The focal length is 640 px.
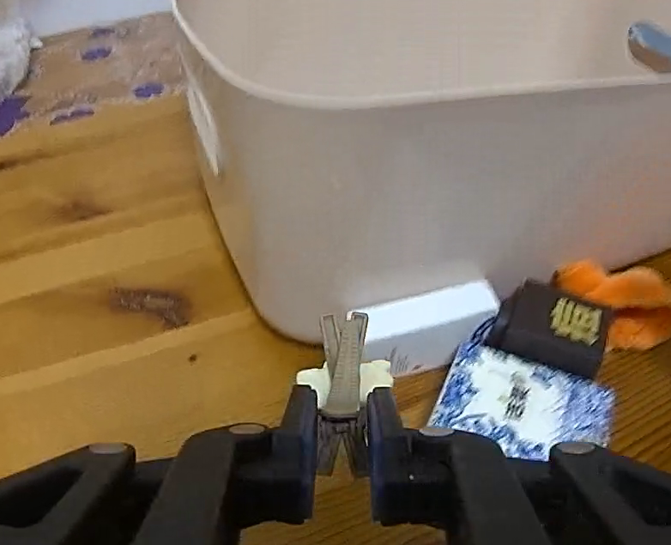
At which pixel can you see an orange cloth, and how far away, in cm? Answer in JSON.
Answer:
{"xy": [626, 301], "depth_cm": 25.9}

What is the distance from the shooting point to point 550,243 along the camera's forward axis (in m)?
0.258

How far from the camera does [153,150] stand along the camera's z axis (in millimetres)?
389

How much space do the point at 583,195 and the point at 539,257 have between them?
0.033 m

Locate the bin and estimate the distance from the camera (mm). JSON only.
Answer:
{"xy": [463, 134], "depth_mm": 199}

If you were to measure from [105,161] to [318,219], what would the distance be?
0.221 meters

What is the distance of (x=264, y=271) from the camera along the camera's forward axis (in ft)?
0.795

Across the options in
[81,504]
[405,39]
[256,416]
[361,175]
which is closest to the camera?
[81,504]

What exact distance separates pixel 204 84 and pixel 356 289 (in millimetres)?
94

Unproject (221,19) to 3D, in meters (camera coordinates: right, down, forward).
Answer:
(-0.065, -0.143, 0.338)

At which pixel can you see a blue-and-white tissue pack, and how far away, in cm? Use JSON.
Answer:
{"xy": [523, 404], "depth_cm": 22.2}

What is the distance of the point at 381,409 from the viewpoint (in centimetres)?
12.2

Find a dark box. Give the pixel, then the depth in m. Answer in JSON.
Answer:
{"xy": [553, 327], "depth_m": 0.240}

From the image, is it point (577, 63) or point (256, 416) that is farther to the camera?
point (577, 63)

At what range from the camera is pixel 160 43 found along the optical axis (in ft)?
1.738

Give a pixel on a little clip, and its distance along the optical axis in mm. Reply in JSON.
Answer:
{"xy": [345, 378], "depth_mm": 139}

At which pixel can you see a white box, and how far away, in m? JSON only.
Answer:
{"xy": [429, 323], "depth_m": 0.242}

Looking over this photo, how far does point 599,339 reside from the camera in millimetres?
236

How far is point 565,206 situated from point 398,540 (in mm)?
142

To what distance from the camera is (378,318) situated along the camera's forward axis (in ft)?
0.793

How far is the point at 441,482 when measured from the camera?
95 millimetres

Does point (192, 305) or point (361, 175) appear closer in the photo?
point (361, 175)

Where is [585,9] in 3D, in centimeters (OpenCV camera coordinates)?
(17.7, -18.6, 40.1)
